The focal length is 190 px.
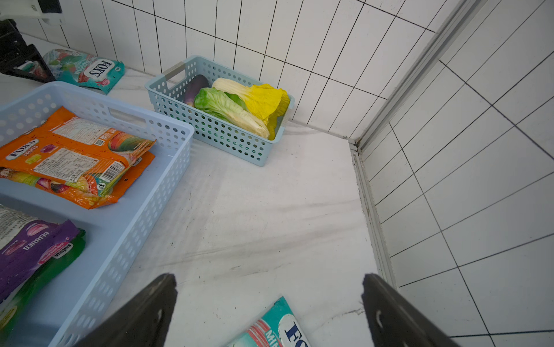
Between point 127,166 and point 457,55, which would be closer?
point 127,166

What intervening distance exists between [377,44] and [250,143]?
38.2 cm

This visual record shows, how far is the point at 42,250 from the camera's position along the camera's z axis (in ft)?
0.728

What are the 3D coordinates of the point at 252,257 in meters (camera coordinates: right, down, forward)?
(-0.029, 0.132, 0.328)

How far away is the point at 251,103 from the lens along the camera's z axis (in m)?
0.456

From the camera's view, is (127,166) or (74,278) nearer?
(74,278)

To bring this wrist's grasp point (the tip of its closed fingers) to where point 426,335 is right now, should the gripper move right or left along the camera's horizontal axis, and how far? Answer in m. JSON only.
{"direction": "right", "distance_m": 0.048}

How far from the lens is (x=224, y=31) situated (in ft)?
1.623

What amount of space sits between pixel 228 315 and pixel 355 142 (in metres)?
0.595

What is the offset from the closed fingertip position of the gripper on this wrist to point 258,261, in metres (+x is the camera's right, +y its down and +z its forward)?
(-0.019, 0.087, 0.231)

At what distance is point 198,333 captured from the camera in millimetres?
252

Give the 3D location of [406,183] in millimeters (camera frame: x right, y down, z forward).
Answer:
(325, 21, 457)

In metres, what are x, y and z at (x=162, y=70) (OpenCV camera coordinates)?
(-0.324, -0.293, 0.588)

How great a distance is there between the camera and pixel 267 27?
47.4 cm

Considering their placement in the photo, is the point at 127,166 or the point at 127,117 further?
the point at 127,117

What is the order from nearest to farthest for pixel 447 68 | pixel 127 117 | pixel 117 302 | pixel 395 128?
pixel 117 302 < pixel 127 117 < pixel 447 68 < pixel 395 128

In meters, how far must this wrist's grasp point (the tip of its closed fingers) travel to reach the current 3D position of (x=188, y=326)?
0.235

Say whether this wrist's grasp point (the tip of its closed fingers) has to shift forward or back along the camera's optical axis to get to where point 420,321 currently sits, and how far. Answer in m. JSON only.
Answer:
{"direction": "back", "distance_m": 0.030}

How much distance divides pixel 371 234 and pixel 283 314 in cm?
27.2

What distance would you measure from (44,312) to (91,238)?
0.084 meters

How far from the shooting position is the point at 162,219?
32.4cm

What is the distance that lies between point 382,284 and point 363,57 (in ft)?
1.787

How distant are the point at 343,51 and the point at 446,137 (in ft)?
0.962

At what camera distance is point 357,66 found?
0.504m

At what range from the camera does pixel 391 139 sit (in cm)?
53.9

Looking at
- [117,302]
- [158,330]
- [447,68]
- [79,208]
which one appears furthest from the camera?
[447,68]

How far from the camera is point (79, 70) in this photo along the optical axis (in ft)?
1.488
